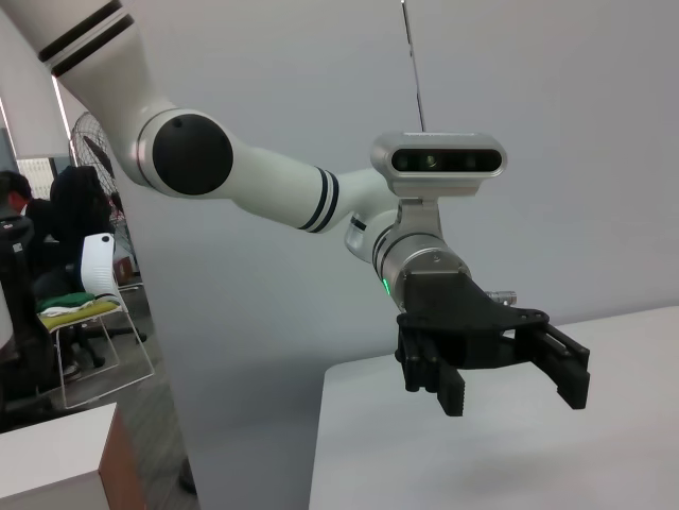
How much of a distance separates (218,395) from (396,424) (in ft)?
1.042

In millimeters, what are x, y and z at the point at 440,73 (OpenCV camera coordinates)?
(118, -228, 808)

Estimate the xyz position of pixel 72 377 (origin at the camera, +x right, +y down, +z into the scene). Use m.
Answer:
(-1.211, 0.536, 2.866)

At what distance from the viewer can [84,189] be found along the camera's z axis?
2.740 metres

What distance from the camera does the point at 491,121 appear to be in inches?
32.39

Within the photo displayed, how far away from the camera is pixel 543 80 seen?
0.816 metres

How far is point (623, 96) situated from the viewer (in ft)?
2.706

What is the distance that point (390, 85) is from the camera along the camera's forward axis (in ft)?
2.646

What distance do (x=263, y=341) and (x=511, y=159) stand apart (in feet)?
1.340

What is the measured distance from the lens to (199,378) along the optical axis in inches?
34.73

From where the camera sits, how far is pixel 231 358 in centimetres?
87.9

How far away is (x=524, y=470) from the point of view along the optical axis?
544 mm

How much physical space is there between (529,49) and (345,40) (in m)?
0.230

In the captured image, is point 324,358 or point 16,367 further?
point 16,367

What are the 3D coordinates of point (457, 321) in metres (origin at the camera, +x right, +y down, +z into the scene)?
(0.074, 0.043, 0.426)

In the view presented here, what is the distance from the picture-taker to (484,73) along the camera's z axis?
31.89 inches

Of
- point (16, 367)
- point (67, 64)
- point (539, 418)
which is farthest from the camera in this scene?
point (16, 367)

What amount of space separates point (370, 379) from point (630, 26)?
0.546 m

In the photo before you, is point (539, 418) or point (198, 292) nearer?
point (539, 418)

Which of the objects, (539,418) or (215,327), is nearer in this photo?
(539,418)

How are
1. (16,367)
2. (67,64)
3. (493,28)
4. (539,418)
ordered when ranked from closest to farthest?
(67,64) → (539,418) → (493,28) → (16,367)

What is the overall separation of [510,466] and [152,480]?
1544 mm

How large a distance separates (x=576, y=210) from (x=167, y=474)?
1483mm
